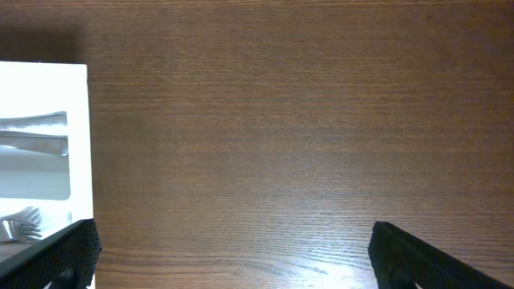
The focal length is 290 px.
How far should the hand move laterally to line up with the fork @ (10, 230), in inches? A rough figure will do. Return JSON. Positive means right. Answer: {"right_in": -9}
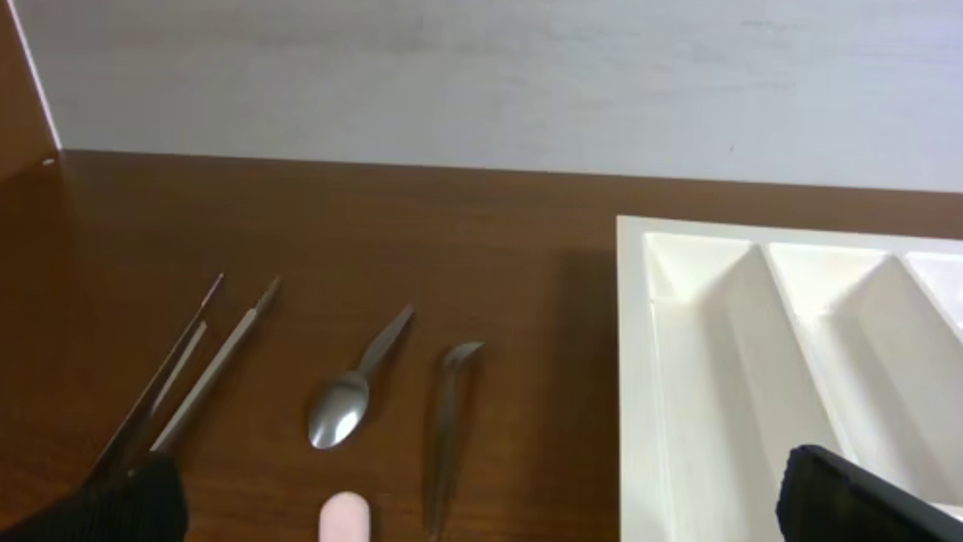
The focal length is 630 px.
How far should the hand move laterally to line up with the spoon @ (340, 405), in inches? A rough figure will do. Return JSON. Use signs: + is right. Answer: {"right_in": -3}
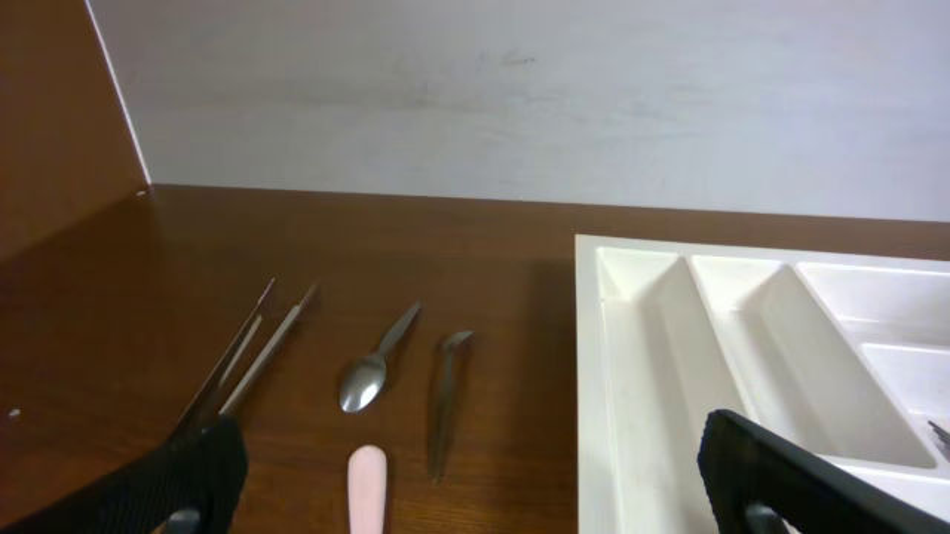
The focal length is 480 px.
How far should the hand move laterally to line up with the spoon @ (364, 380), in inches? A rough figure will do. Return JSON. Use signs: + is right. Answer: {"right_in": -3}
